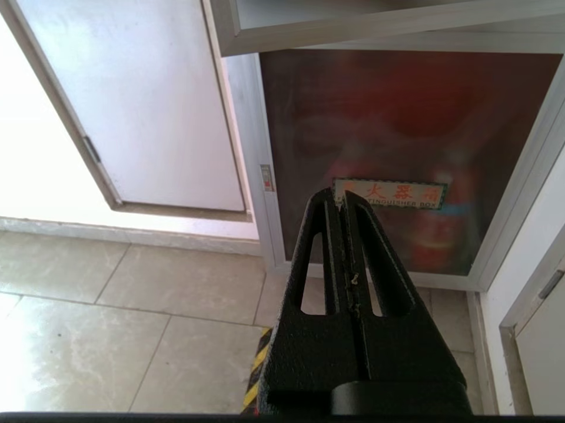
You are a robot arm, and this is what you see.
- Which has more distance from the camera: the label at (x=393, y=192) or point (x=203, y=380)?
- point (x=203, y=380)
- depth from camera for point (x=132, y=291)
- 144.3 centimetres
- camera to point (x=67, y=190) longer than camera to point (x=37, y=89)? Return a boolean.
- true
